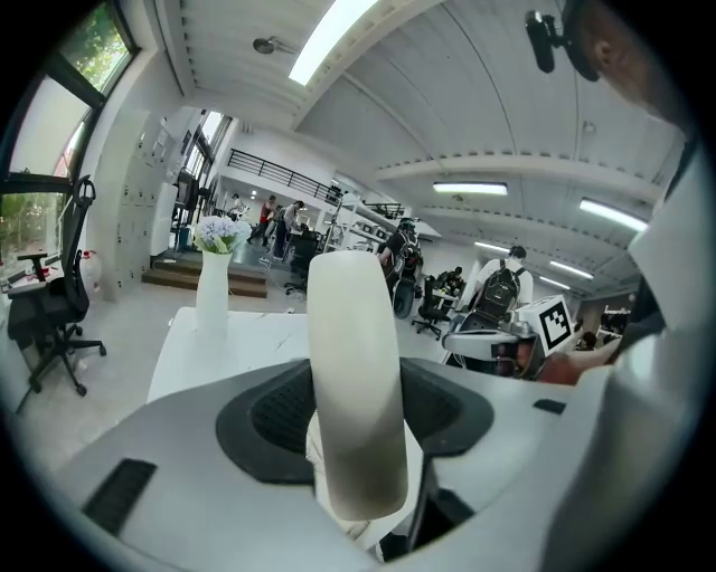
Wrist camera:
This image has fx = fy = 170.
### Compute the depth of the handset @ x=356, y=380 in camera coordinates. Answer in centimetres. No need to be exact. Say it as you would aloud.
Eight centimetres

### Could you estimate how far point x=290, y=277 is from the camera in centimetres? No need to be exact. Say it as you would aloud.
Three hundred twenty-one centimetres

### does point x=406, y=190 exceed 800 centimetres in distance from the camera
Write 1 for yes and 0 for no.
0

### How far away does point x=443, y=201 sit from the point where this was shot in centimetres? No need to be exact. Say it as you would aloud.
Three hundred sixty-six centimetres

